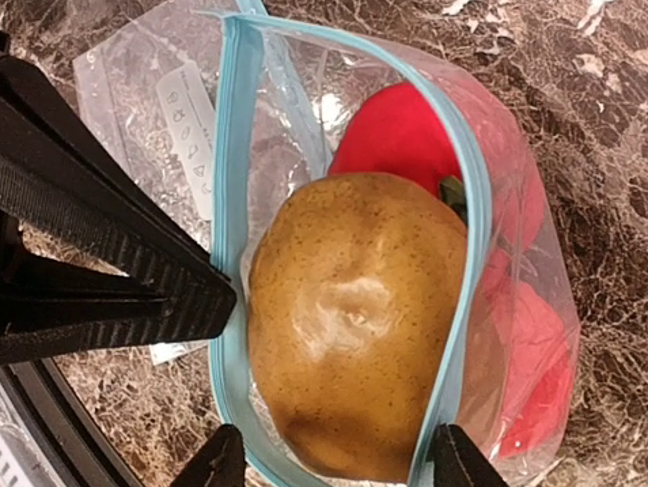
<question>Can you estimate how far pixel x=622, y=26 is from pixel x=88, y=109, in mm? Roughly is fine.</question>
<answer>309 mm</answer>
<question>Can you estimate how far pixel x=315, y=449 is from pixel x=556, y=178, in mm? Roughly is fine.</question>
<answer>161 mm</answer>
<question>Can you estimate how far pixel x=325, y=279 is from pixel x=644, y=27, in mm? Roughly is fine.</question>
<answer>224 mm</answer>
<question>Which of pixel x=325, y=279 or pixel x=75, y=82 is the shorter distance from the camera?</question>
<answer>pixel x=325, y=279</answer>
